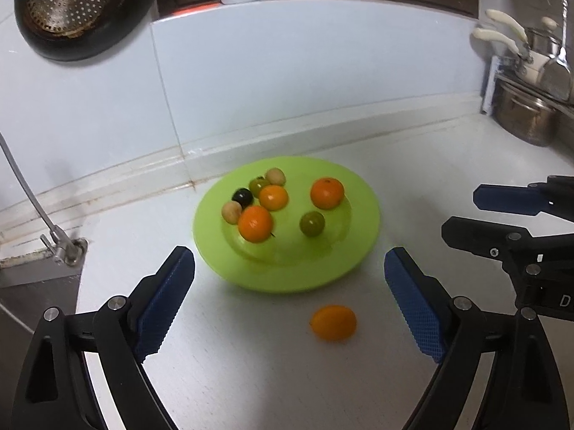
The real-world width of the orange fruit near [326, 190] is close to 40 millimetres.
In this photo, of the green plate near [291, 262] and the orange fruit near [326, 190], the more distant one is the orange fruit.
